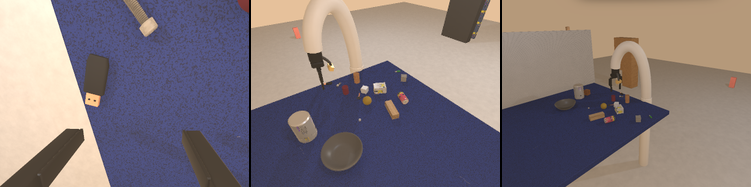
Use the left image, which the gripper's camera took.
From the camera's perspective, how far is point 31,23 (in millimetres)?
800

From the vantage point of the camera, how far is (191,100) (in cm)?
11.3

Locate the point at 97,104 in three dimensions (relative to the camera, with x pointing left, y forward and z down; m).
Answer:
(0.023, 0.126, 0.010)

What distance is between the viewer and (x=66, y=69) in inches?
33.37

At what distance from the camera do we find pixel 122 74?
4.66 inches

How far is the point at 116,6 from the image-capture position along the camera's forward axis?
0.337 feet

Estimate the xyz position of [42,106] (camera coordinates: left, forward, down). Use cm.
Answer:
(52.4, 96.3, 8.8)

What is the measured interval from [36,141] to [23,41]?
0.688 metres

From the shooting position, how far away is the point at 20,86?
37.04 inches

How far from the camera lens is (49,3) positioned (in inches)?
29.45

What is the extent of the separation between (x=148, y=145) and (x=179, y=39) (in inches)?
4.26

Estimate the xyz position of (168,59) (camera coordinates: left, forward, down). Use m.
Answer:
(-0.039, 0.106, -0.029)

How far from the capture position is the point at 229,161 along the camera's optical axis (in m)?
0.125

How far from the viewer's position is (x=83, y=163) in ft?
3.501
